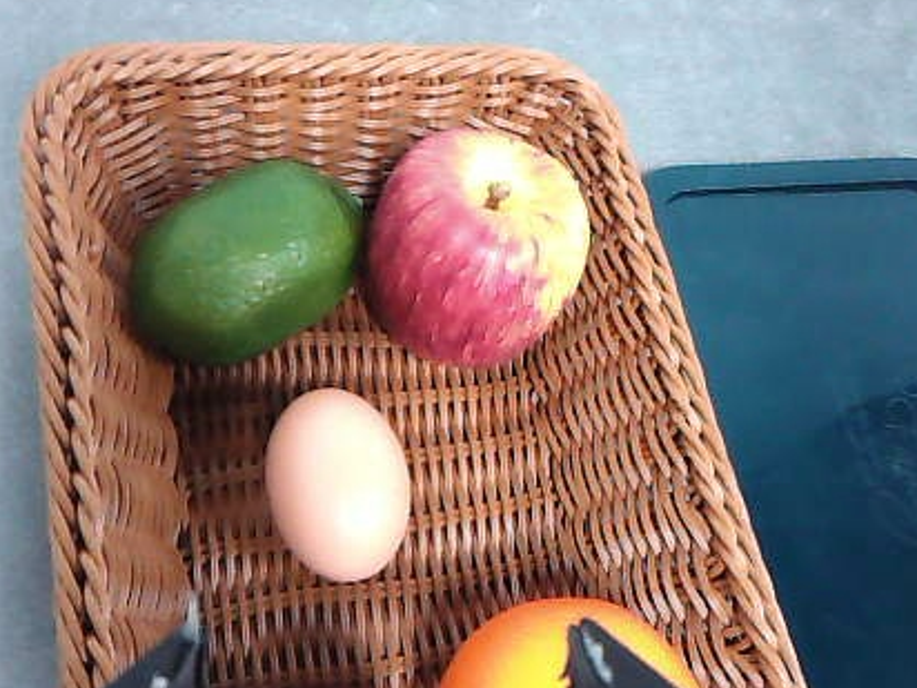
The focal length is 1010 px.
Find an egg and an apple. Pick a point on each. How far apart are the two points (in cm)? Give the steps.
Egg: pixel (337, 473), depth ≈ 29.8 cm
Apple: pixel (481, 232), depth ≈ 30.2 cm
Difference across the image ≈ 8.4 cm
Depth difference = 30.2 - 29.8 = 0.4 cm
Distance = √(difference across the image² + depth difference²) = √(8.4² + 0.4²) = 8.4 cm
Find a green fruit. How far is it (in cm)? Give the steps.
Pixel: (248, 261)
Edges: (136, 325), (358, 198)
Span in the image = √((358 - 136)² + (325 - 198)²) = 256 px
Physical span ≈ 8.2 cm
Depth = focal length × physical span / span in the image = 1010 × 8.2 / 256 = 32.4 cm
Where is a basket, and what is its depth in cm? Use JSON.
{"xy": [570, 468], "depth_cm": 34.9}
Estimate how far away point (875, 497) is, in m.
0.388
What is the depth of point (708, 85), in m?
0.456
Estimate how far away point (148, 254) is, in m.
0.303
